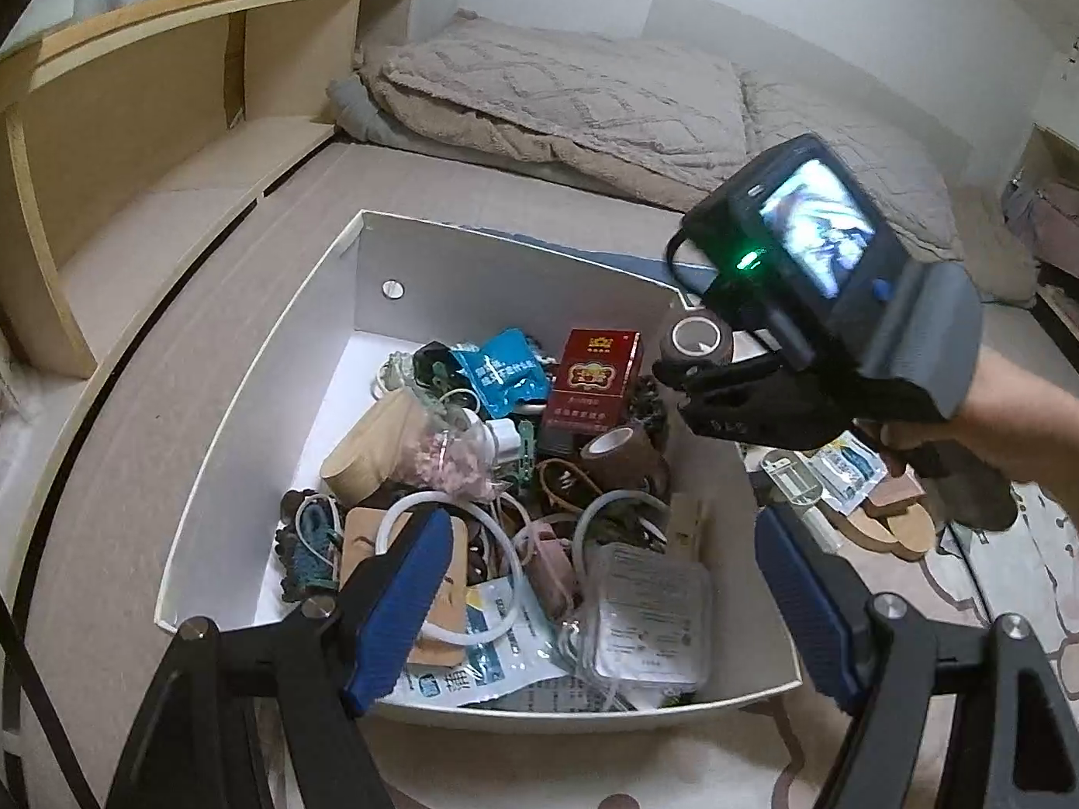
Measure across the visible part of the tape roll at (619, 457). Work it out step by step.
True size ≈ 4.0 cm
Edges: (600, 486), (655, 450)
Size in the image = √((655 − 600)² + (486 − 450)²) = 66 px
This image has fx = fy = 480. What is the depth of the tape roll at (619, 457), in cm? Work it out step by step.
Depth = focal length × true size ÷ size in the image = 480 × 4.0 ÷ 66 = 29.1 cm
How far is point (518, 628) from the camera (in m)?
0.215
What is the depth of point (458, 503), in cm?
24.1
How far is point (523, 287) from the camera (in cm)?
36.7
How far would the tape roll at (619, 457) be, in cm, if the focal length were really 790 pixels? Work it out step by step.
Depth = focal length × true size ÷ size in the image = 790 × 4.0 ÷ 66 = 47.9 cm
